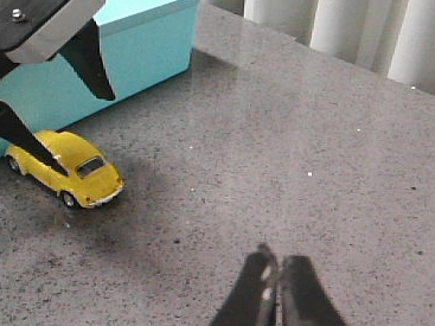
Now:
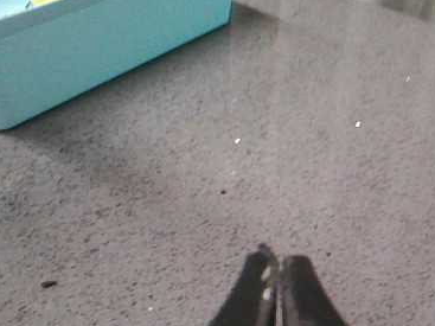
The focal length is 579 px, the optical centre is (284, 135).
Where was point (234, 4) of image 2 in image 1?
[194, 51]
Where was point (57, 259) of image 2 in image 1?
[9, 309]
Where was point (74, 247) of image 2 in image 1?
[26, 297]
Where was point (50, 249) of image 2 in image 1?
[2, 299]
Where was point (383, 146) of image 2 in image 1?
[333, 196]
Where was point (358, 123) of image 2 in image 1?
[310, 173]
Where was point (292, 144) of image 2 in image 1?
[246, 193]
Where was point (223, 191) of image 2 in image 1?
[177, 240]
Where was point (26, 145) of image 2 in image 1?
out of view
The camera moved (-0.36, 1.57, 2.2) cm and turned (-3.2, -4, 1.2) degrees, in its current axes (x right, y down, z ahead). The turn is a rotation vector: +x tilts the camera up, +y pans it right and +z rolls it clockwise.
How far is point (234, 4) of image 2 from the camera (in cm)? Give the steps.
Same point in image 1: (194, 51)
Lens distortion: small
With the camera's turn undone = (194, 51) rotated by (3.2, 4, -1.2) degrees = (232, 20)
Parallax in y = 20 − 4 = 16 px
Pixels from centre = 20 − 135 = -115 px
Depth = (focal length × move down − pixels from centre × move ahead) ÷ parallax = (579 × 1.57 − (-115) × 2.2) ÷ 16 = (909.03 − (-253)) ÷ 16 = 1162.03 ÷ 16 = 72.6 cm
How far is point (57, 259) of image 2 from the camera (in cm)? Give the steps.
Same point in image 1: (9, 309)
Lens distortion: small
With the camera's turn undone = (9, 309) rotated by (3.2, 4, -1.2) degrees = (64, 275)
Parallax in y = 275 − 259 = 16 px
Pixels from centre = 275 − 135 = 140 px
Depth = (focal length × move down − pixels from centre × move ahead) ÷ parallax = (579 × 1.57 − 140 × 2.2) ÷ 16 = (909.03 − 308) ÷ 16 = 601.03 ÷ 16 = 37.6 cm
